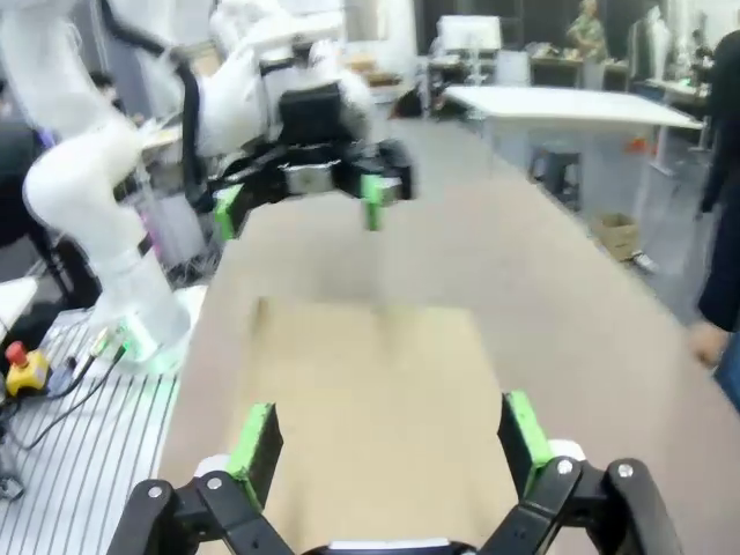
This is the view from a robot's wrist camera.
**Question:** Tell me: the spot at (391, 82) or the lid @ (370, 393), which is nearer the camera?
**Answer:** Closer: the lid @ (370, 393)

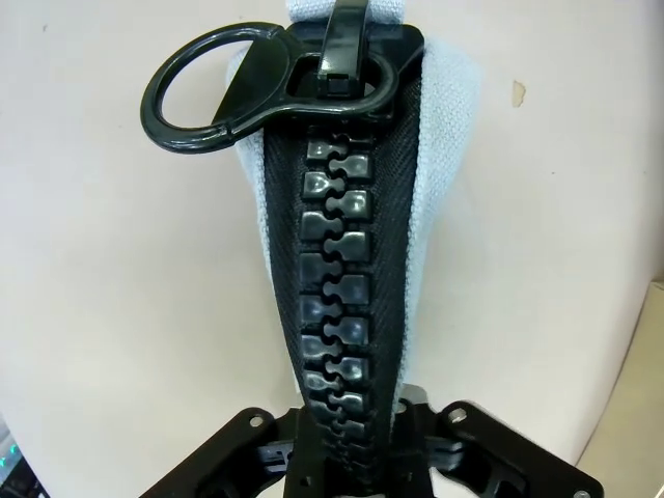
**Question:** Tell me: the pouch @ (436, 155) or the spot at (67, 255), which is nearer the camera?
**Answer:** Closer: the pouch @ (436, 155)

